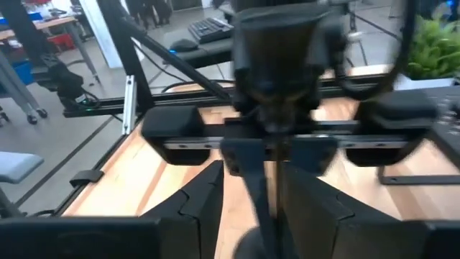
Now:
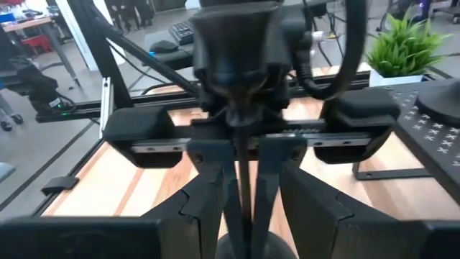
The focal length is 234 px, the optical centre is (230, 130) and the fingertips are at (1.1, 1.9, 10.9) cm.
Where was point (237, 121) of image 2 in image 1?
[275, 125]
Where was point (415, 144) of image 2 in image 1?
[450, 150]
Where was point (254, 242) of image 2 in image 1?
[285, 241]
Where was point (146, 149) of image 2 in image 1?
[178, 146]
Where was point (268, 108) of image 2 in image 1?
[299, 109]
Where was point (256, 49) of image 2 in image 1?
[300, 54]
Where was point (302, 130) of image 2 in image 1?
[334, 131]
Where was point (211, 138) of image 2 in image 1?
[243, 137]
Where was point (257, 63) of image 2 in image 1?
[299, 67]
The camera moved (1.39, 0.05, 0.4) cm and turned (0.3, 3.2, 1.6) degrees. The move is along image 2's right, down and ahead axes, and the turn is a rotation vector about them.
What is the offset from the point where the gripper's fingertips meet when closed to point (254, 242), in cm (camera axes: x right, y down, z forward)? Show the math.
Same point in image 1: (285, 241)
Lens distortion: small
With the camera's turn undone = (285, 241) rotated by (-0.3, -3.2, -1.6) degrees = (275, 240)
Shift in x = 275 − 254 = 21 px
Pixels from centre = 275 − 230 = 45 px
Depth = (focal length × move right − pixels from centre × move ahead) ÷ shift = (234 × 1.39 − 45 × 0.4) ÷ 21 = (325.26 − 18) ÷ 21 = 307.26 ÷ 21 = 14.6 cm
Right of the camera = (x − centre x) × depth ÷ focal length = (254 − 230) × 14.6 ÷ 234 = 1.5 cm
Down from the camera = (y − centre y) × depth ÷ focal length = (242 − 130) × 14.6 ÷ 234 = 7.0 cm
Offset = (right, down, depth) − fingertips = (1.5, 7.0, 14.6) − (1.1, 1.9, 10.9) = (0.4, 5.1, 3.7) cm
If I closed now, would that point be between the fingertips? no
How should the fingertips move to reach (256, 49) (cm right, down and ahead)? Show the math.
Same point in image 1: (300, 54)
Lens distortion: small
With the camera's turn undone = (300, 54) rotated by (-0.3, -3.2, -1.6) degrees = (284, 55)
Shift in x = 284 − 256 = 28 px
Pixels from centre = 284 − 230 = 54 px
Depth = (focal length × move right − pixels from centre × move ahead) ÷ shift = (234 × 1.39 − 54 × 0.4) ÷ 28 = (325.26 − 21.6) ÷ 28 = 303.66 ÷ 28 = 10.8 cm
Right of the camera = (x − centre x) × depth ÷ focal length = (256 − 230) × 10.8 ÷ 234 = 1.2 cm
Down from the camera = (y − centre y) × depth ÷ focal length = (49 − 130) × 10.8 ÷ 234 = -3.7 cm
Offset = (right, down, depth) − fingertips = (1.2, -3.7, 10.8) − (1.1, 1.9, 10.9) = (0.1, -5.6, -0.1) cm
If I closed now, would that point be between the fingertips? no
